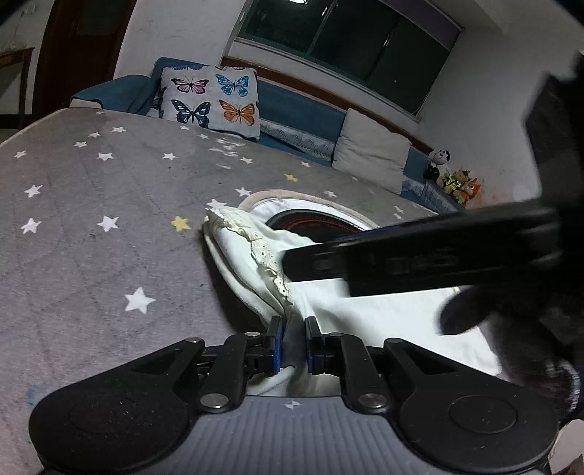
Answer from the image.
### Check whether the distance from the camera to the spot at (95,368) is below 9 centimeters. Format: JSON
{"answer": false}

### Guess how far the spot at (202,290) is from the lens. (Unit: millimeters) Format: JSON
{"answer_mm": 214}

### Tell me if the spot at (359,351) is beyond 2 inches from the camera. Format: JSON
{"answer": true}

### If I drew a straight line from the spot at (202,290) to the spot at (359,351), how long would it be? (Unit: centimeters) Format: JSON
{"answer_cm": 15.9}

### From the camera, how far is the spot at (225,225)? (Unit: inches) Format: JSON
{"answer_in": 8.8}

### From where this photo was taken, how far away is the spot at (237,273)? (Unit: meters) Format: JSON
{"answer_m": 0.201}

